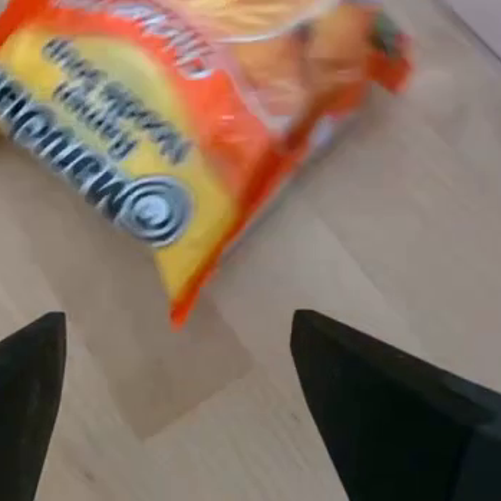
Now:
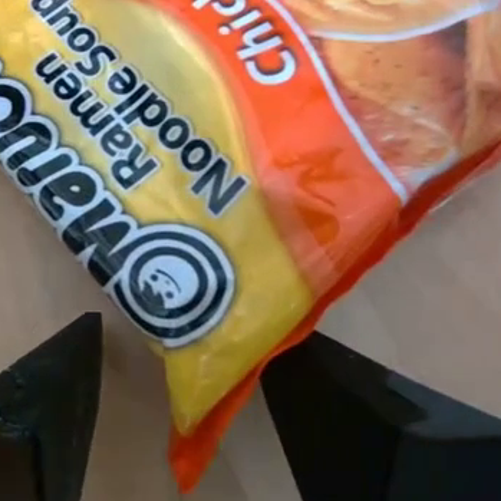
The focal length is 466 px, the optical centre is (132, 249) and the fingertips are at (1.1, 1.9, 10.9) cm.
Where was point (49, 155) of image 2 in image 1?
[69, 150]
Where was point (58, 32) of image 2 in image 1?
[62, 68]
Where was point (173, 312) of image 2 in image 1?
[157, 226]
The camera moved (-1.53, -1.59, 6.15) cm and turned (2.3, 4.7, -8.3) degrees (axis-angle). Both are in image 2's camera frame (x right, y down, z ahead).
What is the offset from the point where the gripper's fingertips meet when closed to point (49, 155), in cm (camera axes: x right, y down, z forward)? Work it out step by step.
Same point in image 1: (69, 150)
Lens distortion: small
Without the rotation = (69, 150) rotated by (-2.3, -4.7, 8.3) degrees = (44, 157)
Parallax in x = 44 - 49 = -5 px, too small to triangulate
Estimated depth ≈ 9.1 cm
Right of the camera = (x - centre x) × depth / focal length = (49 - 132) × 9.1 / 466 = -1.6 cm
Down from the camera = (y - centre y) × depth / focal length = (155 - 249) × 9.1 / 466 = -1.8 cm
Offset = (right, down, depth) - fingertips = (-1.6, -1.8, 9.1) - (1.1, 1.9, 10.9) = (-2.7, -3.7, -1.8) cm
Would closing now pinch that exact spot? no
